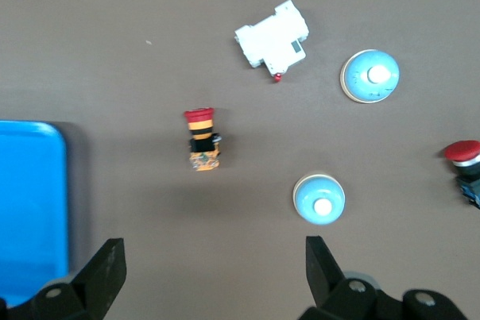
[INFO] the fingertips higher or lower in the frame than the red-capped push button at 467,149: Lower.
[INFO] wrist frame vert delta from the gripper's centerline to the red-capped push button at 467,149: 17 mm up.
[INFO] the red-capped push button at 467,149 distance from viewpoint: 344 mm.
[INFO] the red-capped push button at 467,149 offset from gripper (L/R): 275 mm right.
